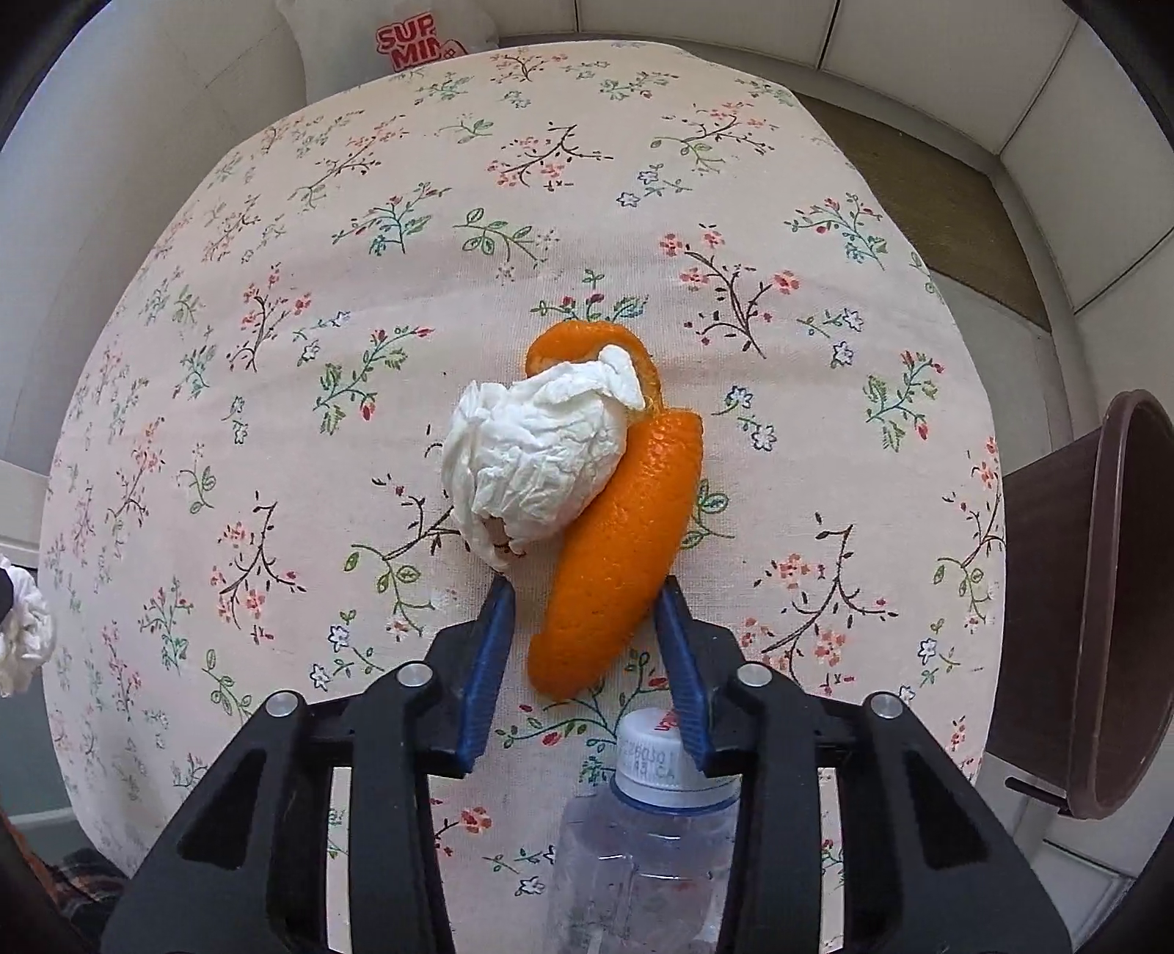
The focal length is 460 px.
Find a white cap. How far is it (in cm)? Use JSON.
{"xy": [658, 773], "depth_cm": 8.3}
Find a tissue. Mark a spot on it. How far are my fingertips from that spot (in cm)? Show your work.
Where the fingertips would meet: at (591, 604), depth ≈ 12.9 cm
Tissue: at (532, 448), depth ≈ 10.5 cm
Ahead = object depth - fingertip depth = 10.5 - 12.9 = -2.4 cm
Right of the fingertips ≈ -1.4 cm
Down from the fingertips ≈ -4.4 cm
Distance = sqrt(ahead^2 + right^2 + down^2) = sqrt((-2.4)^2 + (-1.4)^2 + (-4.4)^2) = 5.2 cm
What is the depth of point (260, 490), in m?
0.144
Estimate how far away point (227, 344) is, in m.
0.162
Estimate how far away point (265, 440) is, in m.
0.149
